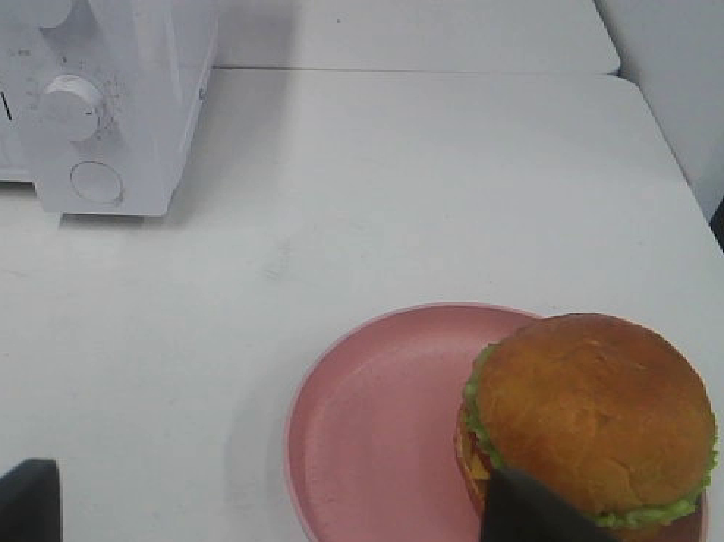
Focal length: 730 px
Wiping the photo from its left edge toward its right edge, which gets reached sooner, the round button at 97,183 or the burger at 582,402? the round button
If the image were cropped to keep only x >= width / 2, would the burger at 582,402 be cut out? no
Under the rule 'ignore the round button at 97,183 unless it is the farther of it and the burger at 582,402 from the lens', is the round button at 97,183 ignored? no
